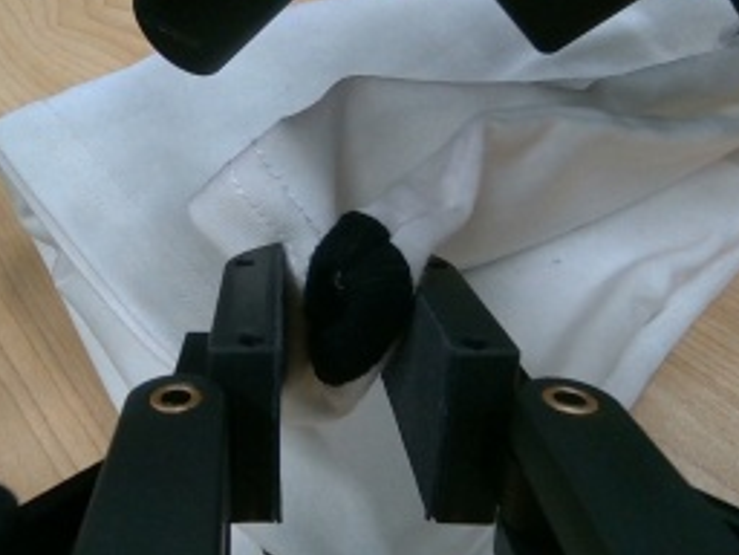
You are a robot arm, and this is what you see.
- Distance from camera: which is greater, the cloth at (128, 183) or the spot at pixel (301, 481)? Tell me briefly.
- Looks like the cloth at (128, 183).
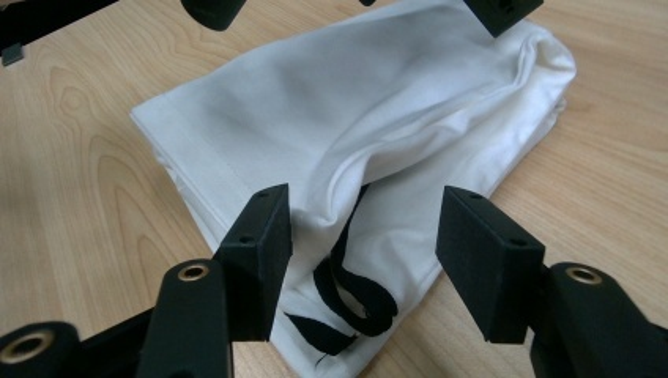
- Distance from camera: which is greater, the black fabric strap at (347, 300) or the cloth at (355, 101)? Tell me briefly.
- Looks like the cloth.
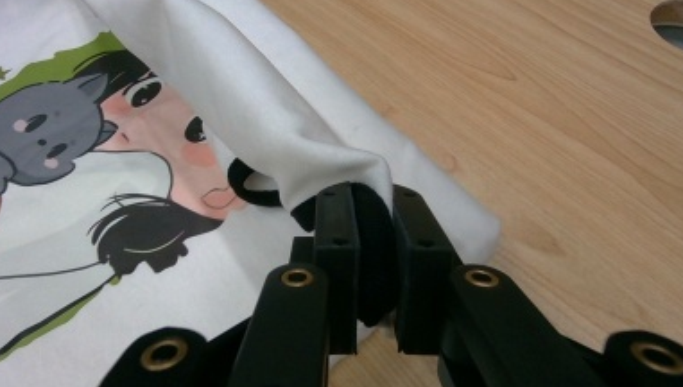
- Distance from camera: which is greater, the spot at pixel (567, 38) or the spot at pixel (639, 144)? Tell me briefly.
- Looks like the spot at pixel (567, 38).
